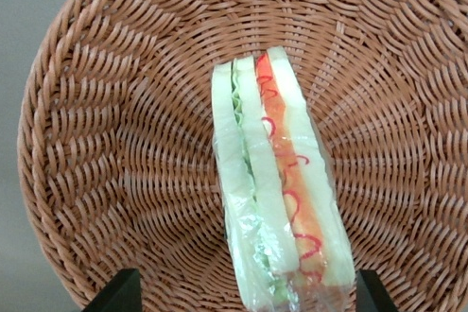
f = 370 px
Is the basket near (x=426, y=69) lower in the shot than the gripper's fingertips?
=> no
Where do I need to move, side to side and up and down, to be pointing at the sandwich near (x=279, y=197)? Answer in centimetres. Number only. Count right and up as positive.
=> (1.3, 3.5)
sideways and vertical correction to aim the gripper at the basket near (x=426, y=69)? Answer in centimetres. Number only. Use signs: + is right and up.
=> (10.5, 9.6)
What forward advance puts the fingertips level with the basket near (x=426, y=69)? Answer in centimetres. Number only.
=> 8.1
